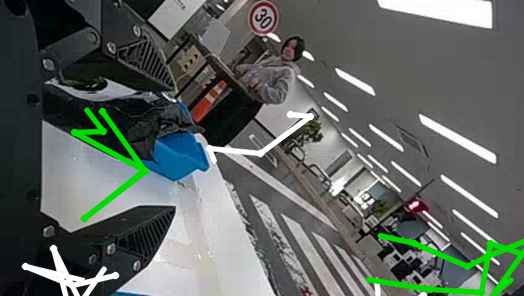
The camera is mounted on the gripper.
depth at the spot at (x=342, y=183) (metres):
7.32
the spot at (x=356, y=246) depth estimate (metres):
6.40
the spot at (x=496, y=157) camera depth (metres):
3.54
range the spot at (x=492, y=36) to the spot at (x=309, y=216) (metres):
4.03
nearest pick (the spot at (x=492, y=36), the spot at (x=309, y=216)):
spot at (x=492, y=36)
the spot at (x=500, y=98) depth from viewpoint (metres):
2.71
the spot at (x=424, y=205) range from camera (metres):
6.24
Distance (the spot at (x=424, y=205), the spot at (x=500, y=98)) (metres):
4.21
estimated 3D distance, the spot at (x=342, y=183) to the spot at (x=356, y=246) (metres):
1.67
